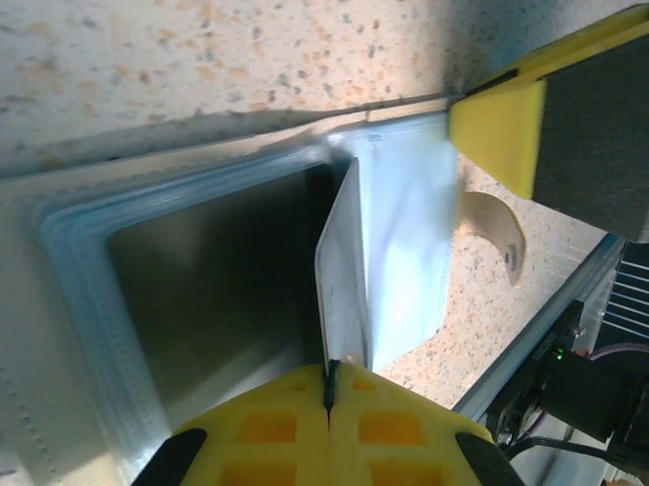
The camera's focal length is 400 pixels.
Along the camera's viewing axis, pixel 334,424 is 6.3 cm out.
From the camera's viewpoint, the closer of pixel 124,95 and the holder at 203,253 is pixel 124,95.
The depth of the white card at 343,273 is 11.4 cm.
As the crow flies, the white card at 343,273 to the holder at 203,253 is 4.0 cm.
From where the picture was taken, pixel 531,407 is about 35.3 cm away.
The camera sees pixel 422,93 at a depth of 13.4 cm.
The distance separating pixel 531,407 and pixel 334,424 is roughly 36.4 cm.
